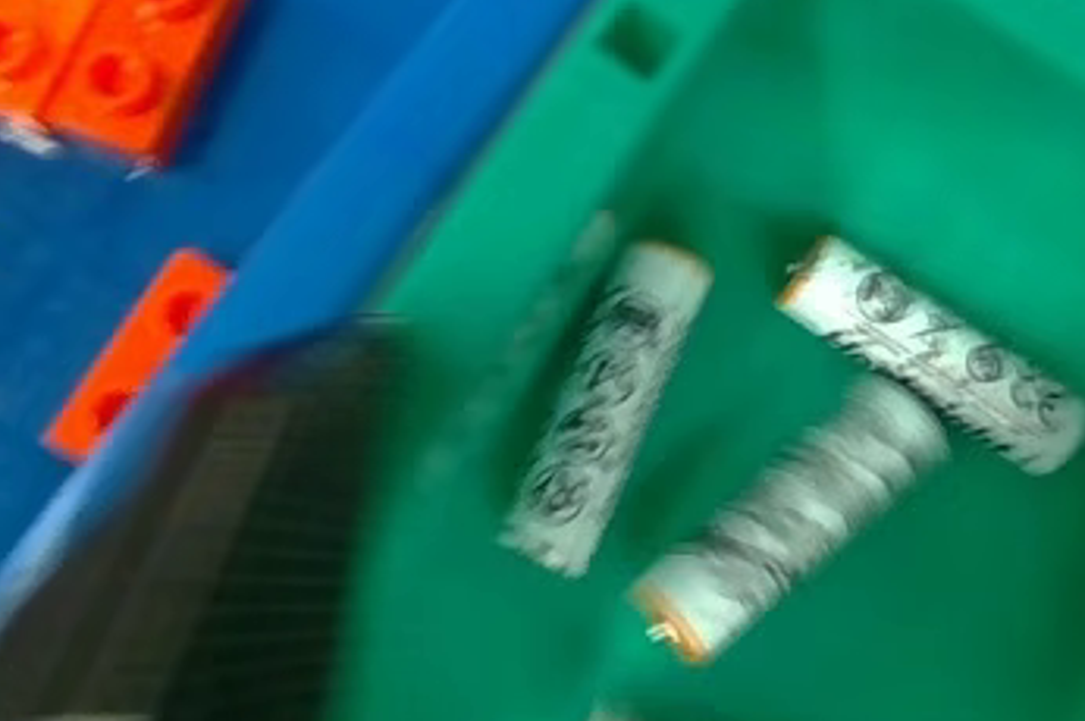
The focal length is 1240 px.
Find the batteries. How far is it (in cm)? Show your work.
Pixel: (782, 531)
Opposite edges: (757, 484), (823, 560)
Apparent size = √((823 − 757)² + (560 − 484)²) = 101 px
Physical size ≈ 1.4 cm
Depth = focal length × physical size ÷ apparent size = 1240 × 1.4 ÷ 101 = 17.2 cm
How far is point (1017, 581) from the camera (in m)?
0.185
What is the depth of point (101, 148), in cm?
17.6
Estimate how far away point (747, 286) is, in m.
0.190
